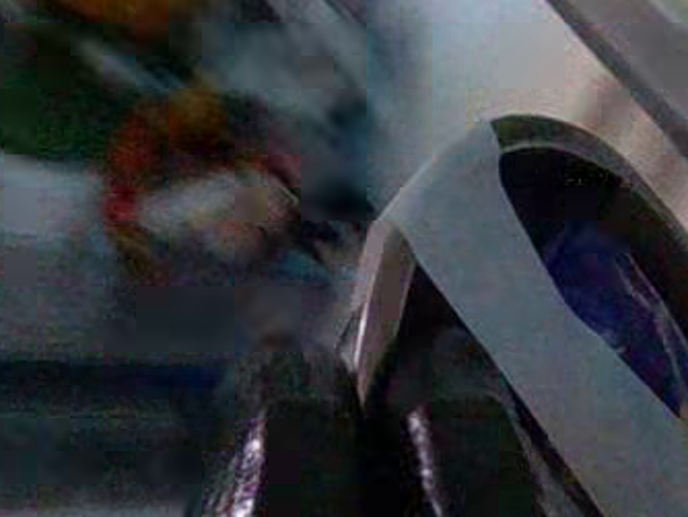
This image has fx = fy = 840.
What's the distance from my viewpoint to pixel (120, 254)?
51.2cm.
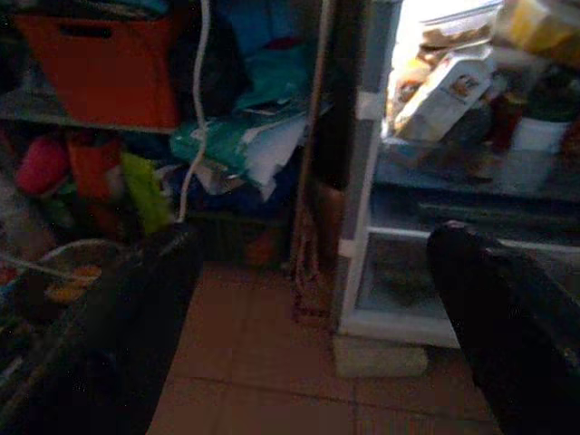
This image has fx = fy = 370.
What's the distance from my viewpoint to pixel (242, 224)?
87.7cm.
